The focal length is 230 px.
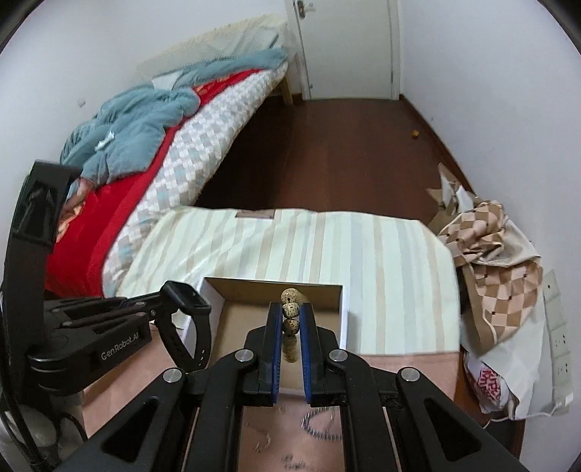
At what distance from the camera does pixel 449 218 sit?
635mm

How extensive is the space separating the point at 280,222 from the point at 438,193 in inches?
27.05

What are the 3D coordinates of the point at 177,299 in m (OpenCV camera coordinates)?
(-0.092, 0.050, 0.168)

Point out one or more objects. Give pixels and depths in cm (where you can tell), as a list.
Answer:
- striped cloth (387, 258): 32.9 cm
- bed (201, 151): 64.3 cm
- speckled bead bracelet (291, 311)
- open cardboard box (216, 296): 30.7 cm

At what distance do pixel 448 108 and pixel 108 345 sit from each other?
1569mm

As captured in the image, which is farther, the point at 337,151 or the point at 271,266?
the point at 337,151

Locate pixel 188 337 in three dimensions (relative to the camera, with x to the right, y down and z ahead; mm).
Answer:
(-120, 116, 236)

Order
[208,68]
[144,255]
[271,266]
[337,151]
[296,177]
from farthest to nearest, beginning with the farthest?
[208,68], [337,151], [296,177], [144,255], [271,266]

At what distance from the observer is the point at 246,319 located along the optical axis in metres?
0.31

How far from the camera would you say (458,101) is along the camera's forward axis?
84.1cm

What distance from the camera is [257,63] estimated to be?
128.4 cm

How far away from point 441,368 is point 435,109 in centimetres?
157.4

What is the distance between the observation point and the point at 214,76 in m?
1.36

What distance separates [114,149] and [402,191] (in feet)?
4.00

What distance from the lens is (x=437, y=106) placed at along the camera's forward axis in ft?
3.65

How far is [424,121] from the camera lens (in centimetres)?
136.9

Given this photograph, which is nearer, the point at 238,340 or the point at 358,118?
the point at 238,340

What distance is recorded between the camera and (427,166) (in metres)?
1.14
